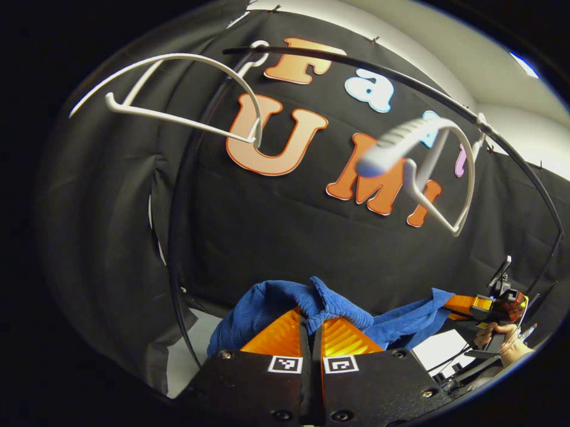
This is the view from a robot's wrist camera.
What's the z-distance of the spot at [171, 314] from the camera? Measure in millimetres. Format: JSON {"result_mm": 776}
Of the spot at [346, 101] and the spot at [291, 324], which has the smaller depth? Format: JSON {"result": "spot at [291, 324]"}
how much behind the spot at [234, 108] is the spot at [401, 196]
Measure in millimetres. Format: JSON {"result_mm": 143}
What's the camera depth reading for the spot at [167, 311]? Measure in millimetres. Format: JSON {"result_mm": 756}
Camera distance of the spot at [268, 257]? Measure in millimetres. Format: JSON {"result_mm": 813}
